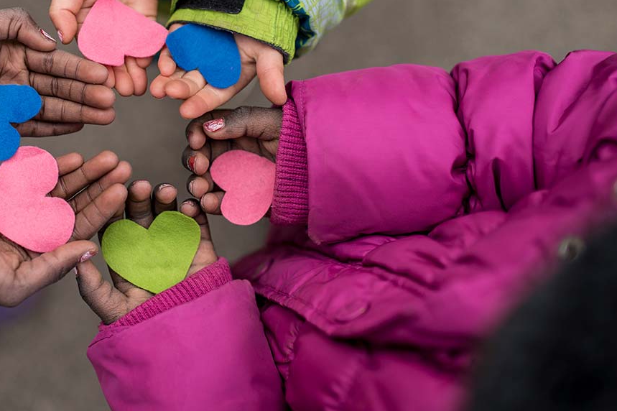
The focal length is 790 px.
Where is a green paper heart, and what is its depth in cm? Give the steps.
Location: (152, 249)
Opposite edges: (105, 256), (200, 242)
Span in pixels = sqrt((200 - 105)**2 + (256 - 242)**2) = 96 px
Actual span ~ 5.9 cm
Depth = focal length * actual span / span in pixels = 790 * 5.9 / 96 = 48.6 cm
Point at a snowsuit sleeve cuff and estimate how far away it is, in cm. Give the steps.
Location: (291, 172)
Opposite edges: (289, 86), (289, 223)
Span in pixels = 223 - 86 = 137 px
Actual span ~ 7.9 cm
Depth = focal length * actual span / span in pixels = 790 * 7.9 / 137 = 45.6 cm
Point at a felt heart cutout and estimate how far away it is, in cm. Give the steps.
Location: (28, 202)
Opposite edges: (13, 156), (46, 251)
Span in pixels = sqrt((46 - 13)**2 + (251 - 156)**2) = 101 px
Actual span ~ 6.0 cm
Depth = focal length * actual span / span in pixels = 790 * 6.0 / 101 = 46.9 cm
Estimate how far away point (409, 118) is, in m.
0.435
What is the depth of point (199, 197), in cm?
50.2
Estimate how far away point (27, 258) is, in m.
0.468
